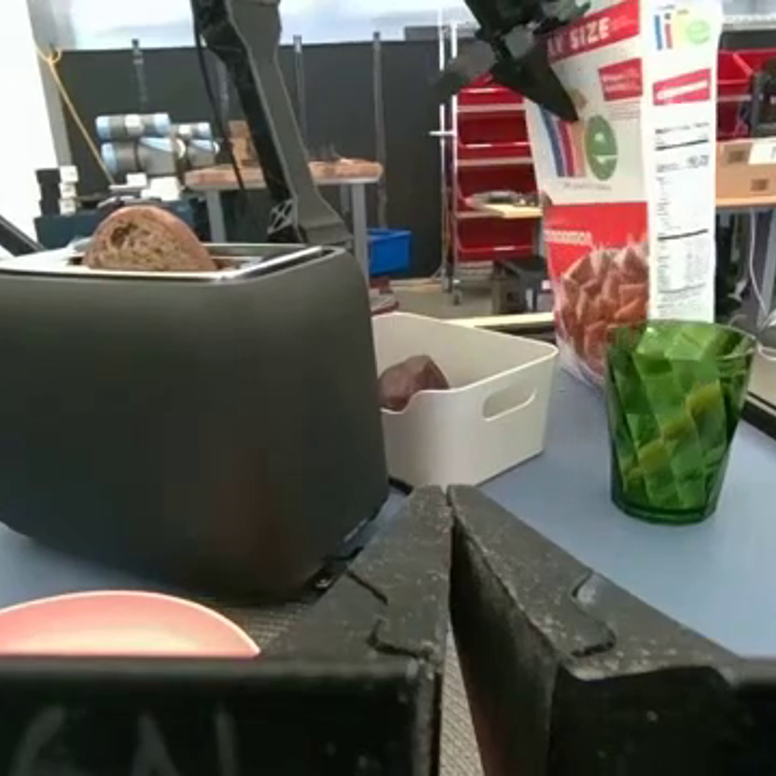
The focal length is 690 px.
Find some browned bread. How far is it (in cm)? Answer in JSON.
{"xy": [143, 238], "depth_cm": 35.5}
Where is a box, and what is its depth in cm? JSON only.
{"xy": [626, 160], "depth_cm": 52.0}
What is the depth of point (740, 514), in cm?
43.3
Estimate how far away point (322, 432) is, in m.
0.356
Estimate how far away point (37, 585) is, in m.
0.397
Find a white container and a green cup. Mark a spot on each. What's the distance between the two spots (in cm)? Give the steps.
White container: at (468, 430), depth: about 45.9 cm
Green cup: at (680, 363), depth: about 38.8 cm
Offset in the image plane: about 11.8 cm
Depth offset = 45.9 - 38.8 = 7.1 cm
Total distance = sqrt(offset in the image plane^2 + depth offset^2) = sqrt(11.8^2 + 7.1^2) = 13.8 cm
